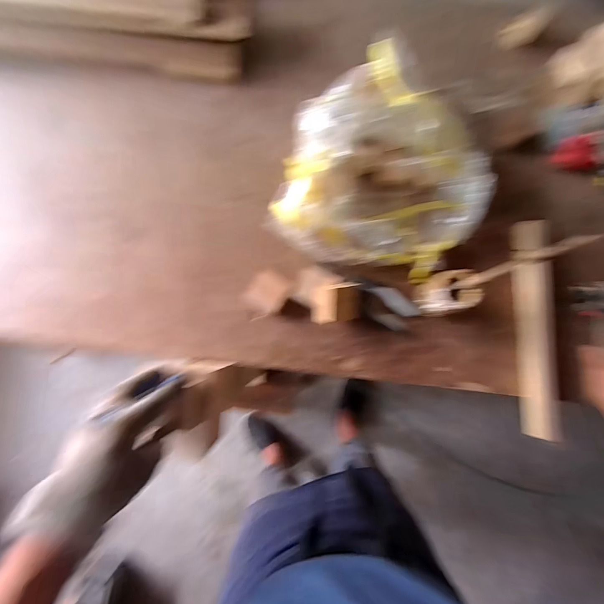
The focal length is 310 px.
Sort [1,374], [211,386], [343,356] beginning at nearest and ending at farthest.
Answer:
[211,386]
[343,356]
[1,374]

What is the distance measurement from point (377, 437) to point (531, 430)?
2.266 ft

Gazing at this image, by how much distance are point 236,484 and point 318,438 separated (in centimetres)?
35.4

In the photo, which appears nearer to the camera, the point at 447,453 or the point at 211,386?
the point at 211,386

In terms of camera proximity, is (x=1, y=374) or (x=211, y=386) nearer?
(x=211, y=386)

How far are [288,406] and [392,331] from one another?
681 millimetres

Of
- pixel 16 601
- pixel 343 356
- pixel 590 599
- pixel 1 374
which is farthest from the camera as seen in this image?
pixel 1 374

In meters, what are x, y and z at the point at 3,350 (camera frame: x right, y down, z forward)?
(-1.253, 0.205, 1.314)

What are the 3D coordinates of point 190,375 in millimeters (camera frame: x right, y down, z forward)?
(-144, 95, 403)

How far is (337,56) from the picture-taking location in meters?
0.65

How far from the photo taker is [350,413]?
3.803 feet

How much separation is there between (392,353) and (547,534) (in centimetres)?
120.1

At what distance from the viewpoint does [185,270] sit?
1.974 feet

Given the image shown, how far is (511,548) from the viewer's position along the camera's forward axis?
1188 mm

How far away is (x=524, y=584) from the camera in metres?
1.17

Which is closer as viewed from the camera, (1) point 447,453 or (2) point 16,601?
(2) point 16,601

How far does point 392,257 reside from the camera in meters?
0.56

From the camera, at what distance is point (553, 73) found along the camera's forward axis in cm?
66.4

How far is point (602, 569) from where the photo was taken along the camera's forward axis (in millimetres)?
1081

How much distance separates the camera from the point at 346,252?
1.888 ft

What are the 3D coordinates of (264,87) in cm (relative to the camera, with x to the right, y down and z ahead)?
(-7.5, -43.1, 62.6)

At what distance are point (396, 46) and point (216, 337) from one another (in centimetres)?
59.1

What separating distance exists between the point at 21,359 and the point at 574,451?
2.17 m
